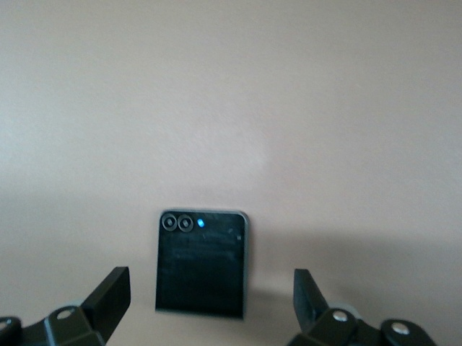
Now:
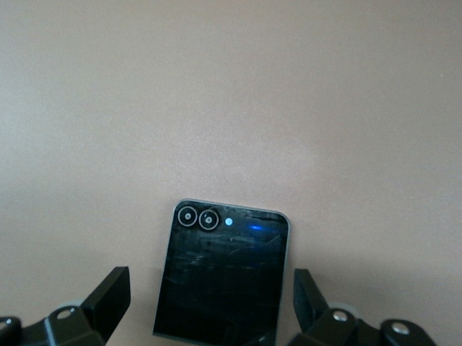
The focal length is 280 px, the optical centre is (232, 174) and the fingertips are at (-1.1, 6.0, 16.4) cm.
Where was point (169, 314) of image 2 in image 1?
[165, 296]
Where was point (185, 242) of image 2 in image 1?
[170, 242]
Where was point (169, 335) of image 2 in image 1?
[166, 309]
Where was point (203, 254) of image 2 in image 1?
[185, 250]
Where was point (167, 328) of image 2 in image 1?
[163, 304]
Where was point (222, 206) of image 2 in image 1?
[195, 212]
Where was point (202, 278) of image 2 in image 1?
[186, 267]
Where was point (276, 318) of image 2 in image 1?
[242, 290]
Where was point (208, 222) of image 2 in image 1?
[186, 226]
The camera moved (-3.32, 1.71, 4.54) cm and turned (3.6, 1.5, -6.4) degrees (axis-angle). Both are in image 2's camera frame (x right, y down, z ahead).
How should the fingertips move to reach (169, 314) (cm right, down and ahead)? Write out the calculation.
Same point in image 1: (165, 296)
Lens distortion: small
Without the rotation = (165, 296) rotated by (-3.6, -1.5, 6.4) degrees = (140, 309)
Shift in x = 140 - 169 = -29 px
Pixels from centre = 140 - 232 = -92 px
Depth = (focal length * move right - pixels from centre * move ahead) / shift = (280 * (-3.32) - (-92) * 4.54) / (-29) = (-929.6 - (-417.68)) / (-29) = -511.92 / (-29) = 17.7 cm
Right of the camera ~ -4.1 cm
Down from the camera ~ 9.0 cm
From the fingertips = (right, down, depth) - fingertips = (-4.1, 9.0, 17.7) - (-1.1, 6.0, 16.4) = (-3.0, 3.0, 1.3) cm
If I closed now, would that point be between the fingertips? no
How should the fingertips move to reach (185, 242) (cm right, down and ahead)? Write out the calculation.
Same point in image 1: (170, 242)
Lens distortion: small
Without the rotation = (170, 242) rotated by (-3.6, -1.5, 6.4) degrees = (153, 253)
Shift in x = 153 - 185 = -32 px
Pixels from centre = 153 - 232 = -79 px
Depth = (focal length * move right - pixels from centre * move ahead) / shift = (280 * (-3.32) - (-79) * 4.54) / (-32) = (-929.6 - (-358.66)) / (-32) = -570.94 / (-32) = 17.8 cm
Right of the camera = (x - centre x) * depth / focal length = (185 - 232) * 17.8 / 280 = -3.0 cm
Down from the camera = (y - centre y) * depth / focal length = (242 - 174) * 17.8 / 280 = 4.3 cm
From the fingertips = (right, down, depth) - fingertips = (-3.0, 4.3, 17.8) - (-1.1, 6.0, 16.4) = (-1.9, -1.7, 1.4) cm
If I closed now, would that point be between the fingertips? no
